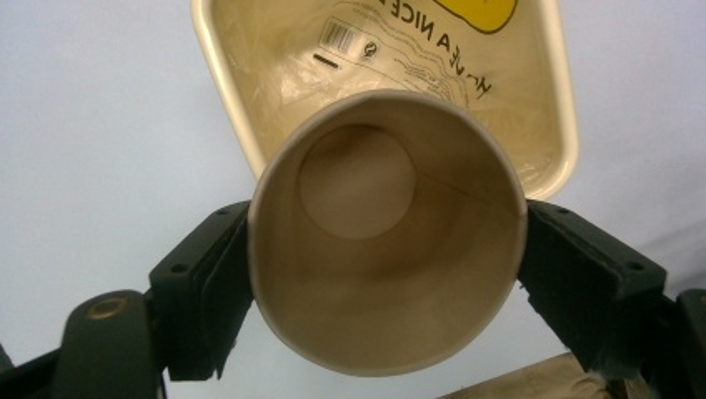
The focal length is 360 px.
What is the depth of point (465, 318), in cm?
9.9
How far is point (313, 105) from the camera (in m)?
0.292
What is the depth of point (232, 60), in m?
0.168
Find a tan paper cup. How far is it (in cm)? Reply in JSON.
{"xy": [388, 226], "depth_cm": 17.5}
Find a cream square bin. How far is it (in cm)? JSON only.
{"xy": [300, 54], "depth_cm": 28.1}
